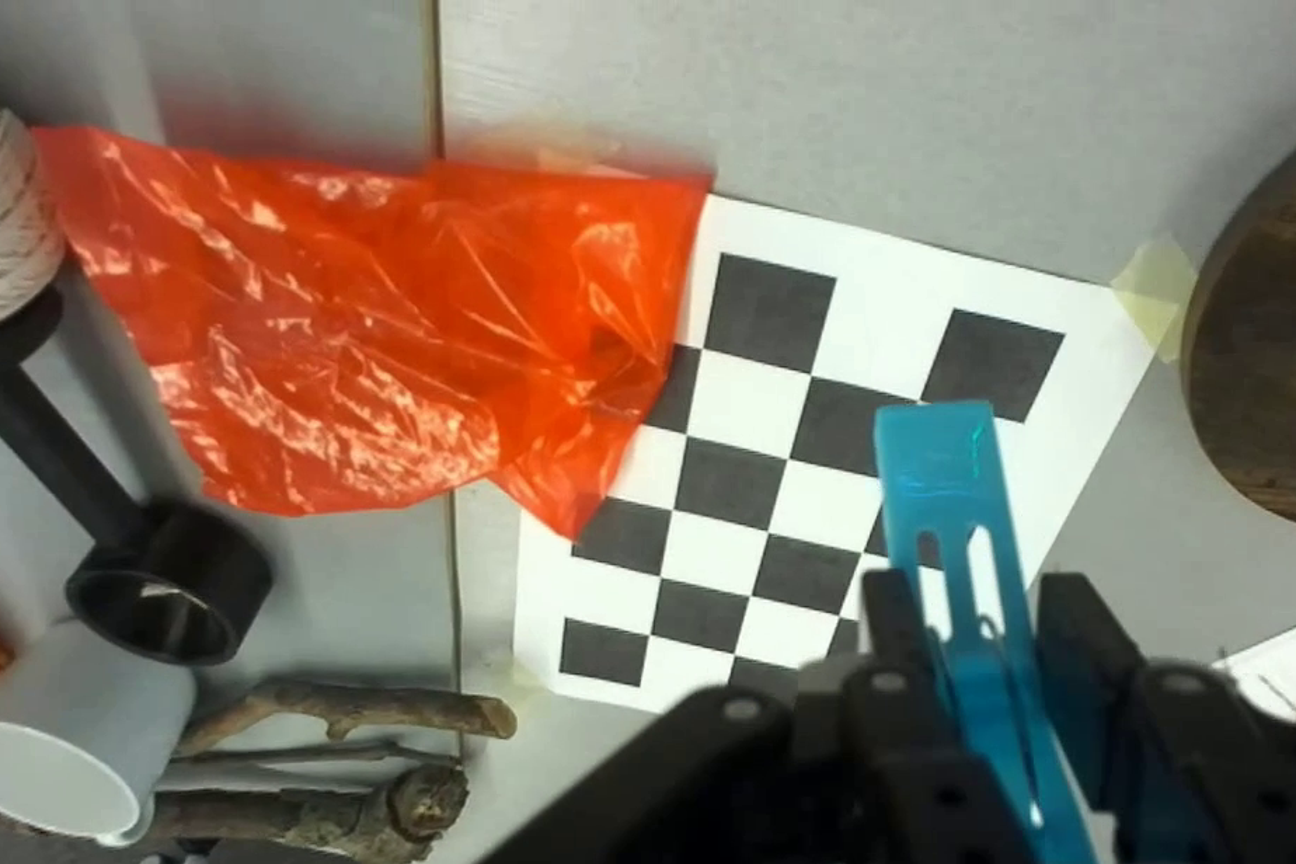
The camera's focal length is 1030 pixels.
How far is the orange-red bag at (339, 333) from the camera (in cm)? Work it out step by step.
Real size ≈ 18.5 cm
Edge pixels: (120, 316), (667, 360)
Apparent size = sqrt((667 - 120)^2 + (360 - 316)^2) = 549 px
Depth = focal length * real size / apparent size = 1030 * 18.5 / 549 = 34.7 cm
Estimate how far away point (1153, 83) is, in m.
0.30
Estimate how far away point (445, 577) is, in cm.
47.0
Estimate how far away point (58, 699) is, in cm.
47.3
